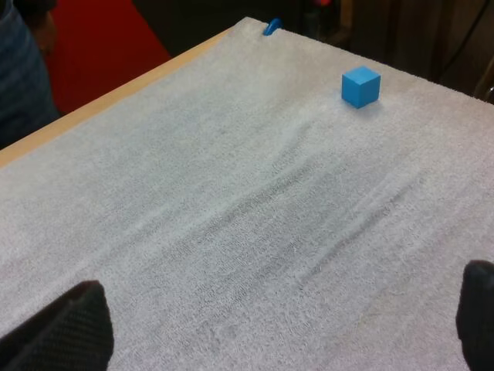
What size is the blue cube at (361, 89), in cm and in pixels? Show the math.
Real size ~ 5.9 cm
Edge pixels: (361, 66), (361, 107)
Apparent size = 107 - 66 = 41 px
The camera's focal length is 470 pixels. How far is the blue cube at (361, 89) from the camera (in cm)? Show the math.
Distance = focal length * real size / apparent size = 470 * 5.9 / 41 = 67.6 cm
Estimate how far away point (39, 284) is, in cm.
51.3
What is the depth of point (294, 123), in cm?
68.1
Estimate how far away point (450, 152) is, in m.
0.611
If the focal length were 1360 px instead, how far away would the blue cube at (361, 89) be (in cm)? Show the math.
Distance = focal length * real size / apparent size = 1360 * 5.9 / 41 = 195.7 cm
